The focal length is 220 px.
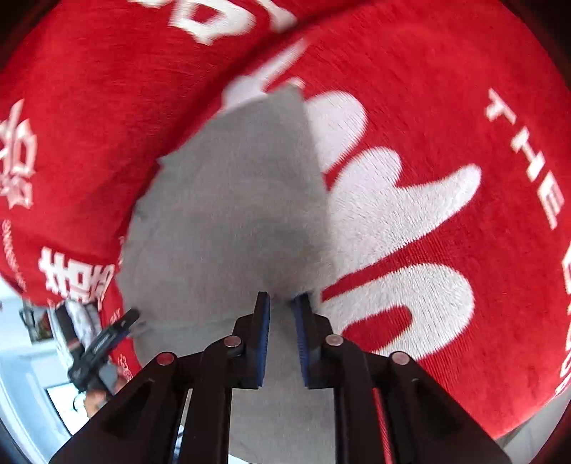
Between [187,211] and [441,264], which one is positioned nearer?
[441,264]

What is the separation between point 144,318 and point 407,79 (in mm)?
406

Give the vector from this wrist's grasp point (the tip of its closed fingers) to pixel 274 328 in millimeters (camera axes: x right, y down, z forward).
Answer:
(-5, 23, 16)

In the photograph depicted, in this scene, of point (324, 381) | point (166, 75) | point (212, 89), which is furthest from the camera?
point (212, 89)

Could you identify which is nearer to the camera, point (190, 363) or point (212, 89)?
point (190, 363)

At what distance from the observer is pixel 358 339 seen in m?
0.118

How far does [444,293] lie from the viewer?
92mm

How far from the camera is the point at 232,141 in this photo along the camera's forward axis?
0.576 feet

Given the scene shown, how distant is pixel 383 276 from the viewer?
0.114m

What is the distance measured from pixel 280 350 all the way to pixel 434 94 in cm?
20.7

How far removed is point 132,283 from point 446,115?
0.431m

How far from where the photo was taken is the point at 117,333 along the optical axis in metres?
0.218

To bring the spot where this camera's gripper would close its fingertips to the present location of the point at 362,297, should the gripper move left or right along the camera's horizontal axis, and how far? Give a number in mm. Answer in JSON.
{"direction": "right", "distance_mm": 47}

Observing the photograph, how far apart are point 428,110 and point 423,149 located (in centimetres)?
3.1

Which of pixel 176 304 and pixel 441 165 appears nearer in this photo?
pixel 441 165

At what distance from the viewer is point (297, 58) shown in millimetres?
151

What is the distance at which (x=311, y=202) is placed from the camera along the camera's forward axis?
0.452 ft

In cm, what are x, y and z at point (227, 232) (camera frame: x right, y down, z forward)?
(-4.2, -0.7, 17.1)

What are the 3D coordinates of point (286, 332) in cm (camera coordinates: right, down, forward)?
(0.4, 6.1, 14.1)

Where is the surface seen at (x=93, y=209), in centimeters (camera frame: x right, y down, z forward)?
(-29.7, -5.2, 25.2)

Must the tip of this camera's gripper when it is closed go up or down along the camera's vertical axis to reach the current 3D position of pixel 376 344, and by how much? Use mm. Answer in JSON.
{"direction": "down", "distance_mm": 25}

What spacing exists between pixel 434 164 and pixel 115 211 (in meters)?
0.414

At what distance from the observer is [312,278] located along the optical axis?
135 millimetres

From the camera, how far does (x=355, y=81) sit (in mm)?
124

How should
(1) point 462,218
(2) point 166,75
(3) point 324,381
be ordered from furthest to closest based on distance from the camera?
(2) point 166,75
(1) point 462,218
(3) point 324,381

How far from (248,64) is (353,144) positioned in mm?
146

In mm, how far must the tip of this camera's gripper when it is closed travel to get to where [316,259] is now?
34
